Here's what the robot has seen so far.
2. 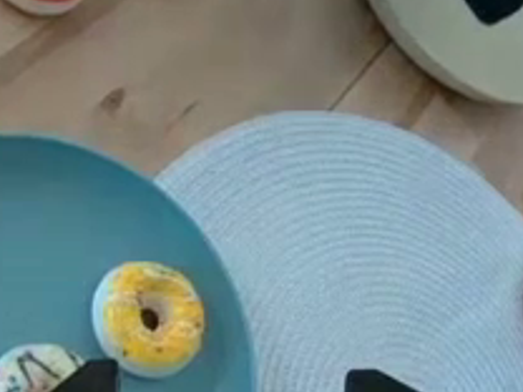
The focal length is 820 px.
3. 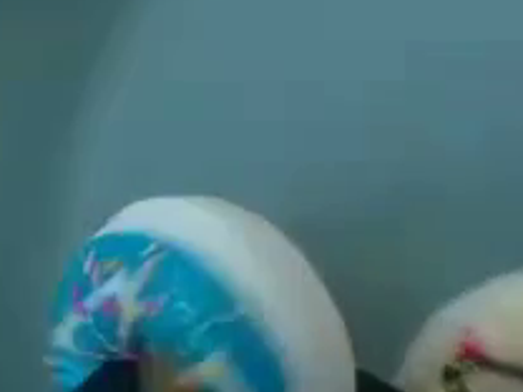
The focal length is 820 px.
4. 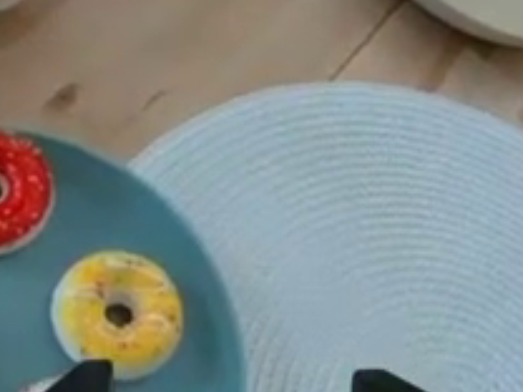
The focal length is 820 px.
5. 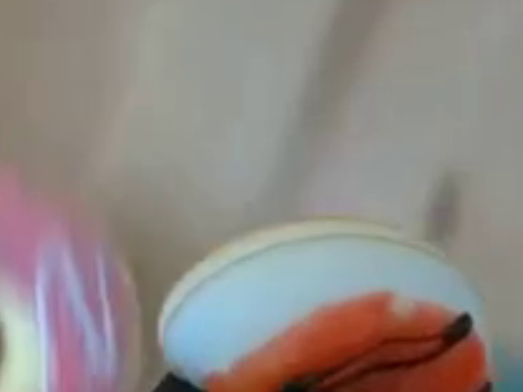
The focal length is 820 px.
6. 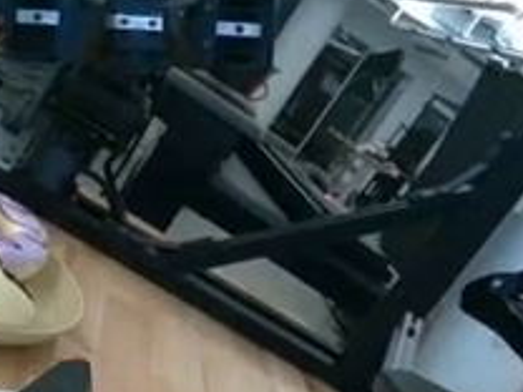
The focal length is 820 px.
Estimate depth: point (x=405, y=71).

385.9 cm

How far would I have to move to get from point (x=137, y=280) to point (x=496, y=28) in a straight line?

345.1 cm

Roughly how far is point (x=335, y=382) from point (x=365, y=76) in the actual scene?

331.8 cm

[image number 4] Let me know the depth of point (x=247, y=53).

41.5 cm

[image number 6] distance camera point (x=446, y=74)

382.2 cm

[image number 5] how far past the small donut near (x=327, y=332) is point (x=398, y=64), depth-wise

13.4 cm

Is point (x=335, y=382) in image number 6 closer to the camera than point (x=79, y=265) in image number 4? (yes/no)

no

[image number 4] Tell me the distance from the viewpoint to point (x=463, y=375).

37.7 cm

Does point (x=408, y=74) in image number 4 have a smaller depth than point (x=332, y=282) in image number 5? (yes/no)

no

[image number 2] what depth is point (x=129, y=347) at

31.8 cm

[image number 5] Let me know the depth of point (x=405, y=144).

22.6 cm

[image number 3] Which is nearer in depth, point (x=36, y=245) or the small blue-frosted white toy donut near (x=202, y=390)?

the small blue-frosted white toy donut near (x=202, y=390)

